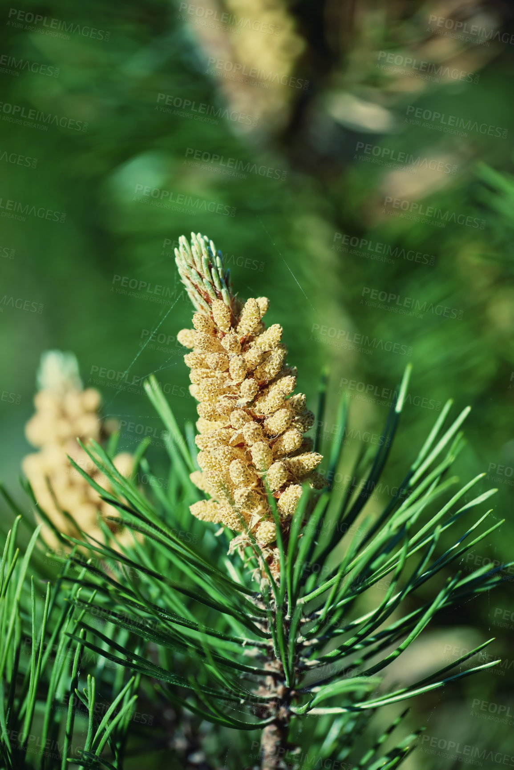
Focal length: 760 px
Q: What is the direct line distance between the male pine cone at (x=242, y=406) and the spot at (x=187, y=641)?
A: About 0.041 metres.
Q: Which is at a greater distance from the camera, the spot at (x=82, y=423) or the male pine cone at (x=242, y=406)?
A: The spot at (x=82, y=423) sits farther back.
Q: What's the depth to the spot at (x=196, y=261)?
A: The spot at (x=196, y=261) sits about 0.133 metres away.
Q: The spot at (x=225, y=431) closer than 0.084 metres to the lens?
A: No.
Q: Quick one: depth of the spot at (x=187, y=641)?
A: Somewhere near 0.130 metres.
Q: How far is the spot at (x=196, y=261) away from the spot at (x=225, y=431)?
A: Around 0.030 metres.
